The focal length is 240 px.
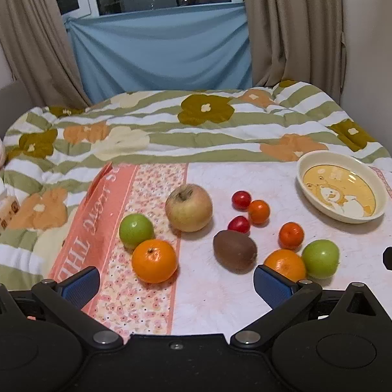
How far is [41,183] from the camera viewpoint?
83.0cm

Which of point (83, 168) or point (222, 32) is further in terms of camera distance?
point (222, 32)

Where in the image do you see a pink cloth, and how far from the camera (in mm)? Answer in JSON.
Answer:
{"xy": [214, 299], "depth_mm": 288}

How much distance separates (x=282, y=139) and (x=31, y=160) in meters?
1.035

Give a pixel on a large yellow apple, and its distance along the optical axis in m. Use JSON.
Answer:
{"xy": [188, 208], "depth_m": 0.336}

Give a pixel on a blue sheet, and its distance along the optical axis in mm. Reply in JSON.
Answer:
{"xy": [162, 51], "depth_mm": 1355}

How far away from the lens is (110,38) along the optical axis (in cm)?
125.4

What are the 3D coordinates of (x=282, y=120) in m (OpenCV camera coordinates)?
(0.367, -0.322, 0.943)

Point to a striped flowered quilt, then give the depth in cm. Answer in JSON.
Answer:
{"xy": [168, 131], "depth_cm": 98.6}

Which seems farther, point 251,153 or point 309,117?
point 309,117

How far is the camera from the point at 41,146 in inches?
36.43

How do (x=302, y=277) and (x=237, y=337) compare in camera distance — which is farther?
(x=302, y=277)

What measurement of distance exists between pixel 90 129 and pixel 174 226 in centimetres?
89.6

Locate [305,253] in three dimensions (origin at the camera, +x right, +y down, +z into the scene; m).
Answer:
(0.147, 0.073, 0.291)

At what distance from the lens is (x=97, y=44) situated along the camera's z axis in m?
1.266

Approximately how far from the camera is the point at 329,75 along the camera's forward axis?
1.259 m

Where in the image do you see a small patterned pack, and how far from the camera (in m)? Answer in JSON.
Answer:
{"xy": [0, 214], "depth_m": 0.603}

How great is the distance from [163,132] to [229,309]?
838 millimetres

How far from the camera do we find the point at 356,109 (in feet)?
3.909

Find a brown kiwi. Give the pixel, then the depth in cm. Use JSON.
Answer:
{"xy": [234, 251], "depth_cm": 30.4}

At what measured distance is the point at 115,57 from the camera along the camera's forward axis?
4.431 ft

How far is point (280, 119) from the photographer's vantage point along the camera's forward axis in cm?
94.5

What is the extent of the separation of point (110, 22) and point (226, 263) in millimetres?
1602
